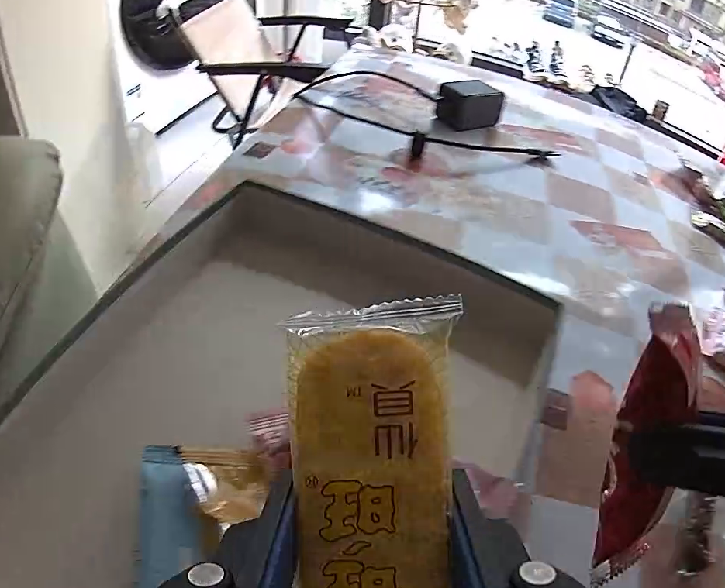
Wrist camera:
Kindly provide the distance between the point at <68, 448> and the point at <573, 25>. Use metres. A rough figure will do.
About 3.79 m, straight-line.
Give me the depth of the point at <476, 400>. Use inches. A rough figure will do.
Somewhere near 9 in.
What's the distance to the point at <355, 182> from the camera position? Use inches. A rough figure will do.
14 in from the camera.
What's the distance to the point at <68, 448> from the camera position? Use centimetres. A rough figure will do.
Maybe 19 cm.
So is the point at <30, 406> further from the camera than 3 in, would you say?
yes
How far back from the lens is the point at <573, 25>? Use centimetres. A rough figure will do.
Around 287 cm.
